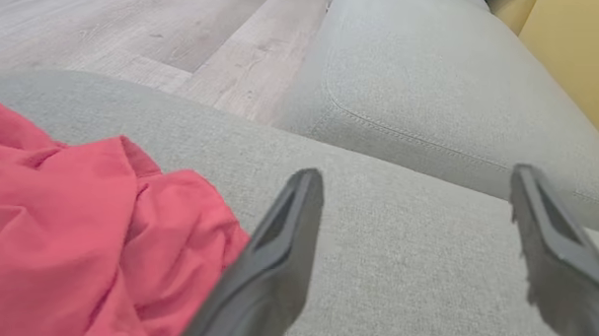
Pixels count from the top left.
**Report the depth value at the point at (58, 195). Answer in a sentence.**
The point at (58, 195) is at a depth of 22.3 cm.

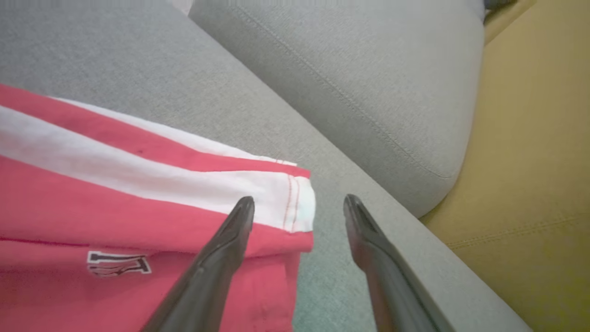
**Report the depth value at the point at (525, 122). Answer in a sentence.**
The point at (525, 122) is at a depth of 37.3 cm.

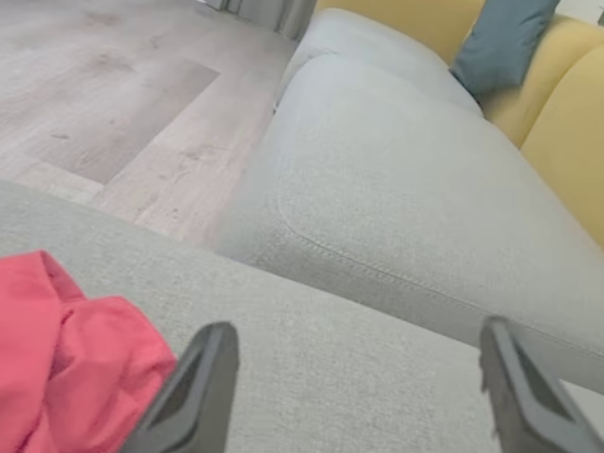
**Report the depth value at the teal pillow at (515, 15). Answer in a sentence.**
The teal pillow at (515, 15) is at a depth of 181.9 cm.

